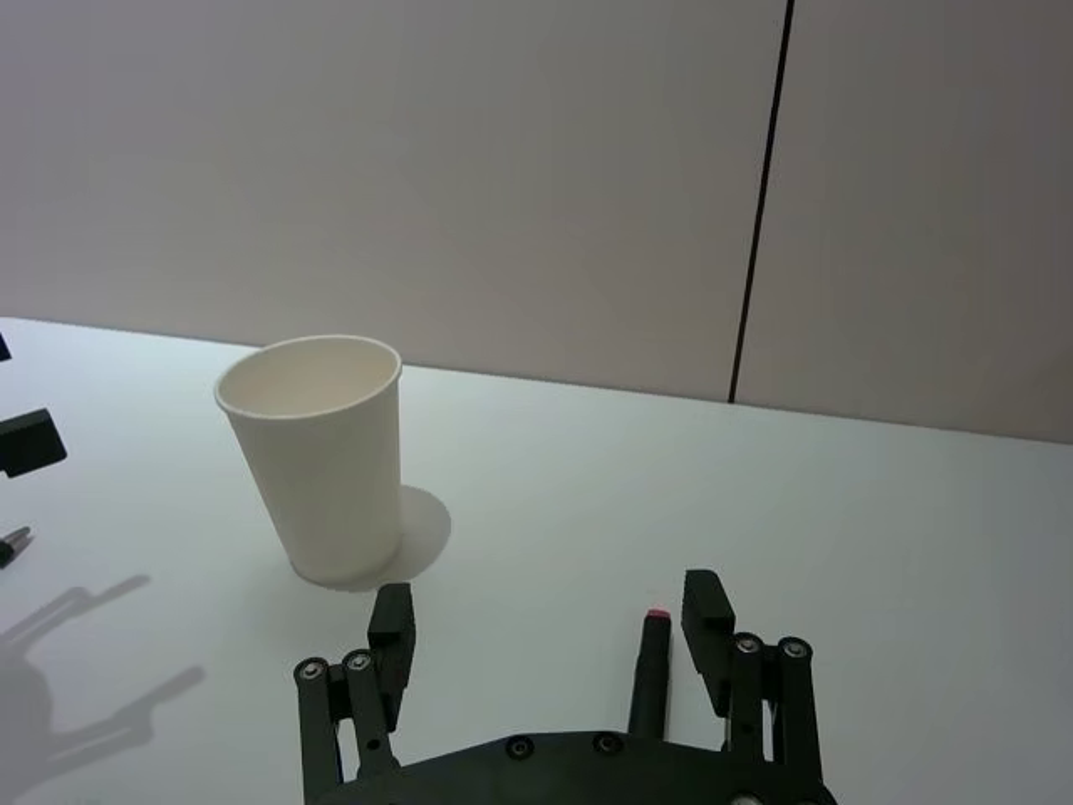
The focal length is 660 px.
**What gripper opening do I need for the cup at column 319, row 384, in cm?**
7.1

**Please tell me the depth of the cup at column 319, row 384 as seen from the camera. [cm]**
36.1

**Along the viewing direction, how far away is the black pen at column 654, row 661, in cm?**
29.4

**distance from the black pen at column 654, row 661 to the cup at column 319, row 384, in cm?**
22.3

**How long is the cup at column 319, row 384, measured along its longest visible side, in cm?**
13.2

